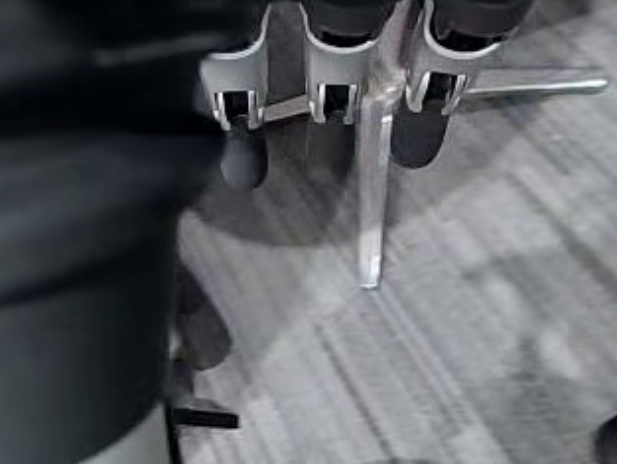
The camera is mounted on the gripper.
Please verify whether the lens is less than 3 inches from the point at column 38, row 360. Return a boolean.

true

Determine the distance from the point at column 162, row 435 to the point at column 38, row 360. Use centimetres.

2.6 centimetres

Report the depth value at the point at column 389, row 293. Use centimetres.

66.0 centimetres

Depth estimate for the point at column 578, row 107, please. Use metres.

0.618 metres

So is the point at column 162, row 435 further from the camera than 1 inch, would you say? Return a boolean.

true

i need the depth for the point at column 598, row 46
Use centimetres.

62.5 centimetres

